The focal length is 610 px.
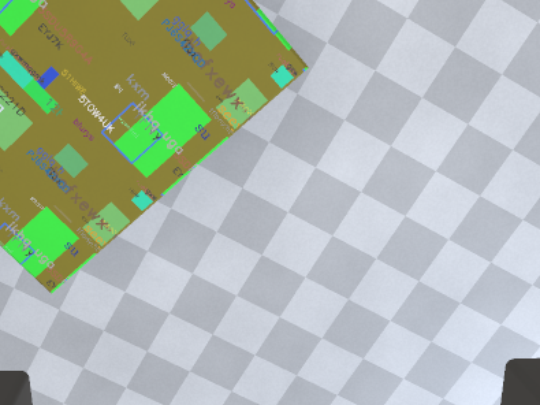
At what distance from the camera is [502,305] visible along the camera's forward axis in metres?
0.21

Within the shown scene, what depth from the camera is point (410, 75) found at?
188 millimetres

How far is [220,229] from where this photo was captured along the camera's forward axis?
197 millimetres

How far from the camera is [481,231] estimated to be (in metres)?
0.20

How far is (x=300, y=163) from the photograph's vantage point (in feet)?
0.63

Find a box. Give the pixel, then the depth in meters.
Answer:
(2, 36), 0.151 meters

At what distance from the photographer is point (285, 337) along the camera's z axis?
0.21 metres

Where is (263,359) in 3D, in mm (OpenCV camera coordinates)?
(-3, 55, 212)

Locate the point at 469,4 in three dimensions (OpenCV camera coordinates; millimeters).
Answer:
(57, -57, 183)

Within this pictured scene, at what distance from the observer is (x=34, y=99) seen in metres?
0.16

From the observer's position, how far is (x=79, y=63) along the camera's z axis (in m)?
0.15
